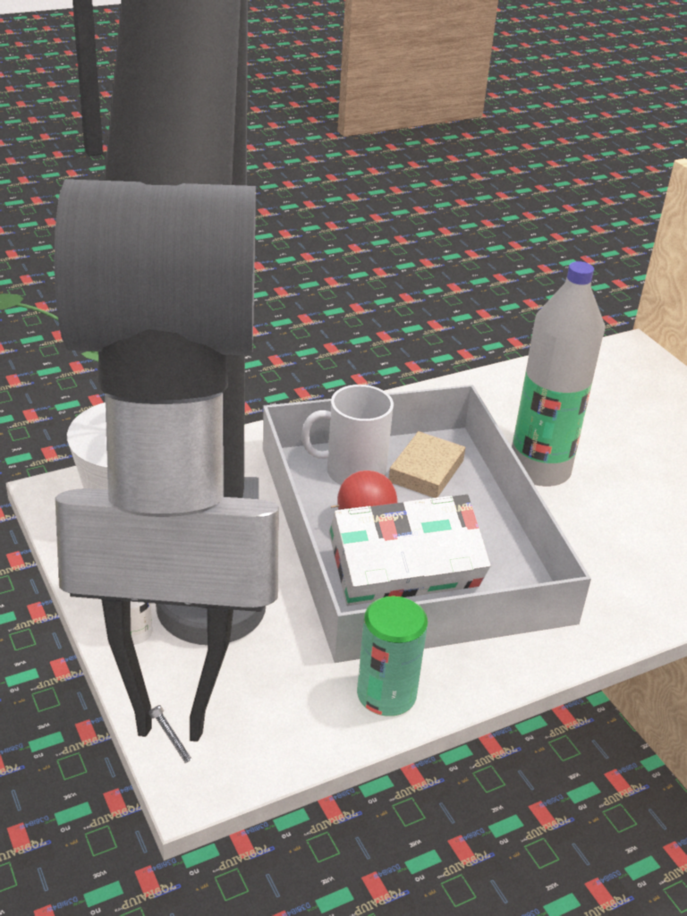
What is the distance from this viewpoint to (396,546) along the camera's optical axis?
1.361 meters

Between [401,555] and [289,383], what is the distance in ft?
5.773

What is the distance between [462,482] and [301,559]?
0.276 m

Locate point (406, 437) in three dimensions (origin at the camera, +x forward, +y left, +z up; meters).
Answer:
(1.642, -0.089, 0.028)

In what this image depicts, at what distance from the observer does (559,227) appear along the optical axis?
3.904 meters

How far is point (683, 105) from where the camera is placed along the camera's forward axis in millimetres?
4895

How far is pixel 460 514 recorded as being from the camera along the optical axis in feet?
4.582

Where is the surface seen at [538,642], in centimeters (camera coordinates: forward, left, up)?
(134.6, -22.6, -21.4)

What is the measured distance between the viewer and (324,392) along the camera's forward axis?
10.008ft

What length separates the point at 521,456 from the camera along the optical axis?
5.148ft

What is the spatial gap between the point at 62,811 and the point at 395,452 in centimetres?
91.6

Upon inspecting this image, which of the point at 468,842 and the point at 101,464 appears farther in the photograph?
the point at 468,842

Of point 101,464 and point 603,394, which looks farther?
point 603,394

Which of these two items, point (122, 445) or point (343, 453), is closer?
point (122, 445)

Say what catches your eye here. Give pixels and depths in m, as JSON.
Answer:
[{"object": "mug", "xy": [354, 435], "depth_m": 1.492}, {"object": "bottle", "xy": [558, 379], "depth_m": 1.473}]

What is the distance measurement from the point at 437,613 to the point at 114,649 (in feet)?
2.044

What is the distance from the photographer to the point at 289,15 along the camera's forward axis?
5534mm

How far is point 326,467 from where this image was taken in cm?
157.8
